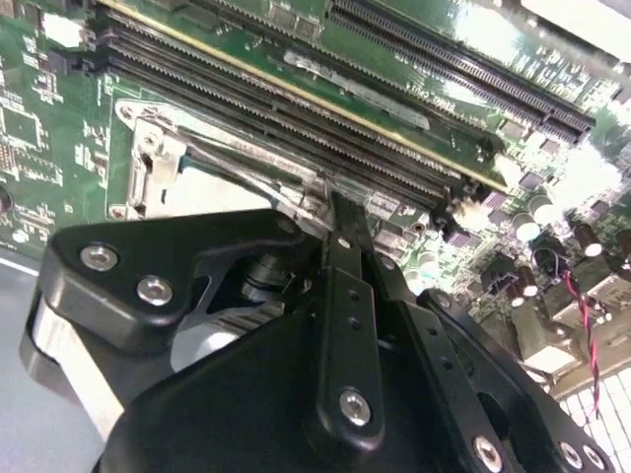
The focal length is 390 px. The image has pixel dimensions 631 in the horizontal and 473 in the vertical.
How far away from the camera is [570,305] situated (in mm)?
162

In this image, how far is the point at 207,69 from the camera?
135mm

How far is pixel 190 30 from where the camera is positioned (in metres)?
0.104

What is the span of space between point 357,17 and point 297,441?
109 millimetres

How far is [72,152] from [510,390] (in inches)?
7.42

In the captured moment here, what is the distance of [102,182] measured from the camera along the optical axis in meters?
0.180

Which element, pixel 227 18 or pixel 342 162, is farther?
pixel 342 162

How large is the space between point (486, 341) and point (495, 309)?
0.095 metres

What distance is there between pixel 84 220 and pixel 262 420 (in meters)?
0.179

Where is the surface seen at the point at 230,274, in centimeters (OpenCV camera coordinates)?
(-2.3, 1.1, 10.7)

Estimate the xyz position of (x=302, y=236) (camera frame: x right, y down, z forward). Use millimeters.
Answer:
(-3, 0, 110)

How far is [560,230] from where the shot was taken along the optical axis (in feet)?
0.516

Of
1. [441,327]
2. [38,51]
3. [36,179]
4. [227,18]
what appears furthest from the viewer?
[36,179]

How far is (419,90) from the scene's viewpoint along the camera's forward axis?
0.132m

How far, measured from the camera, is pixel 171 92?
5.63 inches

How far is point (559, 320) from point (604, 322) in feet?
0.053

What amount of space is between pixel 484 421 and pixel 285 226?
0.066 meters

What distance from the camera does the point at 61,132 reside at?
0.543 ft

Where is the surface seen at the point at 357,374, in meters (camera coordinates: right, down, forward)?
(0.008, 0.025, 0.069)

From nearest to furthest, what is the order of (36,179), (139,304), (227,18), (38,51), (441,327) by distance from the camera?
(139,304) → (441,327) → (227,18) → (38,51) → (36,179)

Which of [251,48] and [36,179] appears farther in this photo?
[36,179]

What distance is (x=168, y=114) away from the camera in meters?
0.151

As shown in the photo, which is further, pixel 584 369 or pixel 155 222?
pixel 584 369
